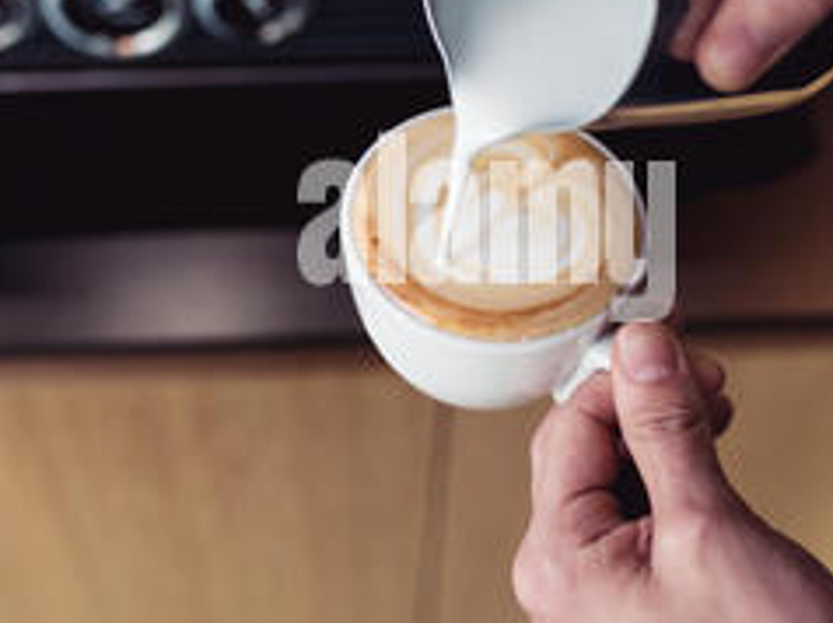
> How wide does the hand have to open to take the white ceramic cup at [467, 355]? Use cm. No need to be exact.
It's about 10 cm across.
